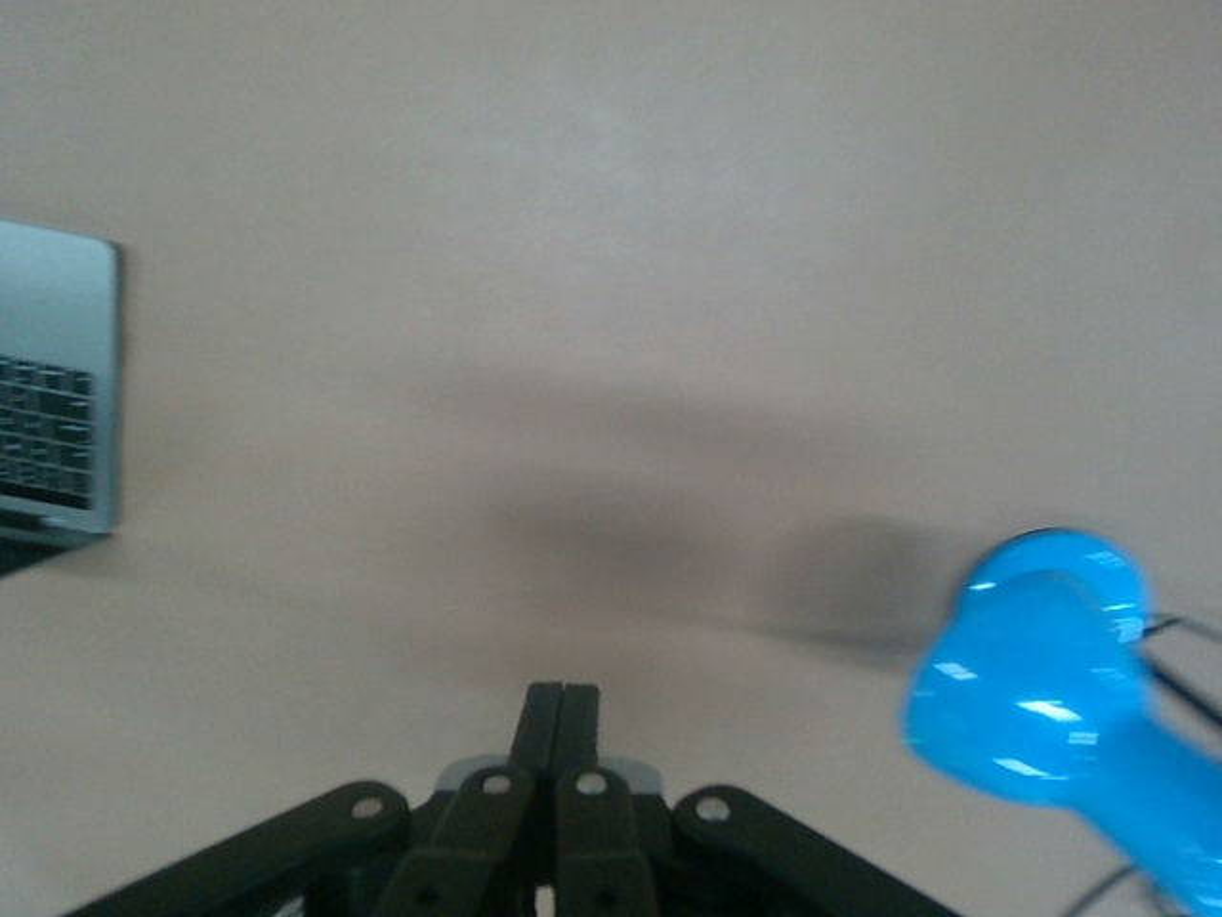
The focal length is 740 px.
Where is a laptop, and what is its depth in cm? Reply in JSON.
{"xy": [58, 276], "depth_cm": 49.3}
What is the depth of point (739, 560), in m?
0.545
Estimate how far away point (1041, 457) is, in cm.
52.2
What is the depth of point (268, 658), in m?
0.571
